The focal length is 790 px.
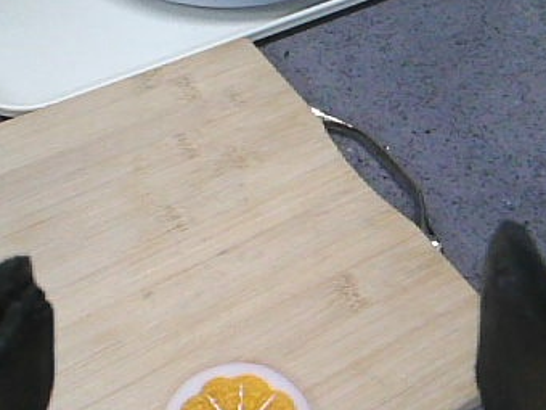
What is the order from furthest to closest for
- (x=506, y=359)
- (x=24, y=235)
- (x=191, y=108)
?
(x=191, y=108) > (x=24, y=235) > (x=506, y=359)

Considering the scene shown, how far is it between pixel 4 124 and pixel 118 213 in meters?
0.09

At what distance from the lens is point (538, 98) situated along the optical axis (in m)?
0.44

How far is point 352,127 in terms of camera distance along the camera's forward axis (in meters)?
0.42

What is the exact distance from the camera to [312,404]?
31.5cm

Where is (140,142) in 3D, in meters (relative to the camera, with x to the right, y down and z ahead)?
(-0.068, -0.032, 0.403)

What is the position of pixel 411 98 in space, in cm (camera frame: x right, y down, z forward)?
(7.9, -6.0, 44.1)

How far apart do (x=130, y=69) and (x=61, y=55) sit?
4.4 centimetres

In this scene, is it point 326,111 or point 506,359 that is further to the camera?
point 326,111

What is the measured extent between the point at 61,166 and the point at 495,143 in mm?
226

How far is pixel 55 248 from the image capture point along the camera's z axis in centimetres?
36.1

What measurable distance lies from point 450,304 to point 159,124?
17.4 centimetres

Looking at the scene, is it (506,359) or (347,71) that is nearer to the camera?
(506,359)

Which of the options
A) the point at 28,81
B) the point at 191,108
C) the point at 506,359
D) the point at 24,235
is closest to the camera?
the point at 506,359

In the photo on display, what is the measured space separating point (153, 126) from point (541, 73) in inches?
8.91

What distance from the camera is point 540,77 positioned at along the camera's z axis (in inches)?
17.78

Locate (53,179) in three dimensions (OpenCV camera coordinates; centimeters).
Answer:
(-10.7, -1.3, 38.6)

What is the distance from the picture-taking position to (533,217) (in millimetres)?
388

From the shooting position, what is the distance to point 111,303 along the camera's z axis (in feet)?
1.13

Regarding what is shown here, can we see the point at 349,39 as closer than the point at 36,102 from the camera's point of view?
No

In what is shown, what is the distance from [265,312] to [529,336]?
0.24m

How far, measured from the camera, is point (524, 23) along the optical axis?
48.4 centimetres

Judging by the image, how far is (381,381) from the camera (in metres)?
0.32
